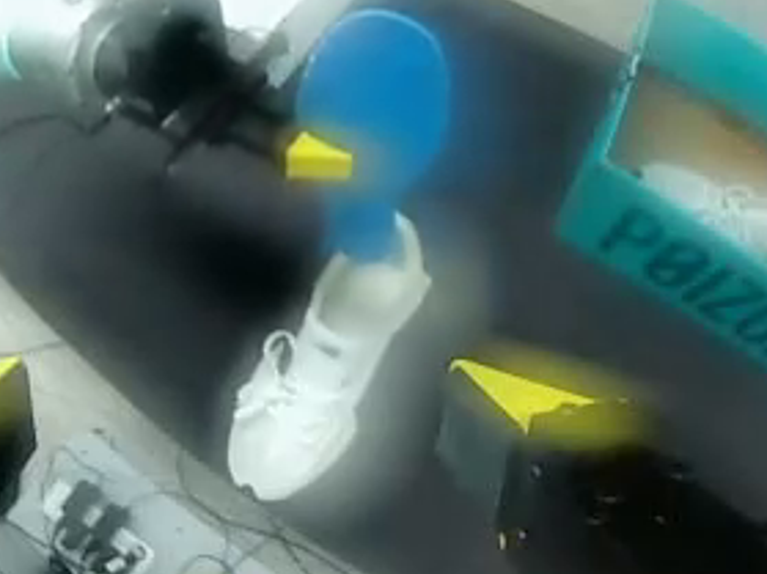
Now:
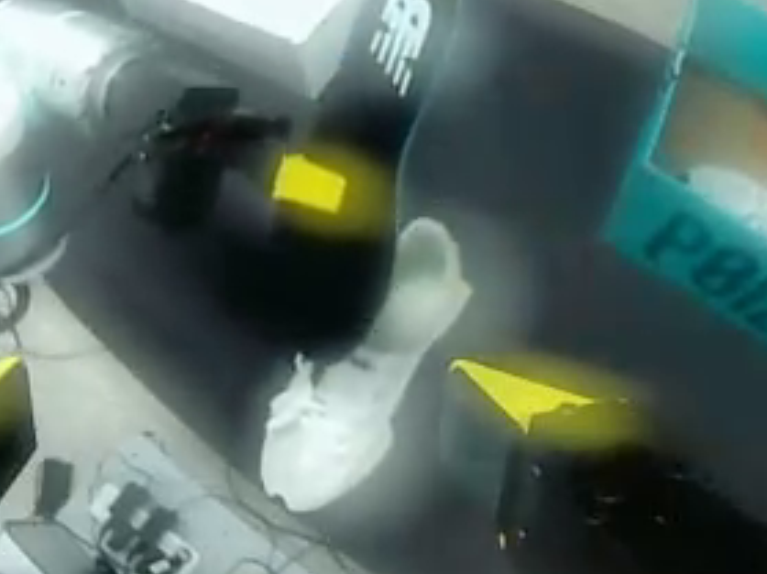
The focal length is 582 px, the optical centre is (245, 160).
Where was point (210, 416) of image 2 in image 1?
[173, 408]
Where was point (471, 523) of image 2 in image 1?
[445, 512]
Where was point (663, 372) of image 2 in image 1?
[620, 360]
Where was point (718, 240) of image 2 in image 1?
[671, 234]
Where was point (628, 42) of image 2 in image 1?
[582, 45]
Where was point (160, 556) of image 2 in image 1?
[115, 553]
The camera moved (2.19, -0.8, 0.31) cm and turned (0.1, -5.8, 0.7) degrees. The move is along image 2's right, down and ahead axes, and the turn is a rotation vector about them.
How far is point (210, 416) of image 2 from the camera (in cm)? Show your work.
Match in image 1: (173, 408)
Lens distortion: too large to triangulate
Depth by eye ≈ 55.9 cm
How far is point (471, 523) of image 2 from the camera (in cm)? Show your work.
Match in image 1: (445, 512)
Lens distortion: too large to triangulate
Depth by eye ≈ 43.2 cm
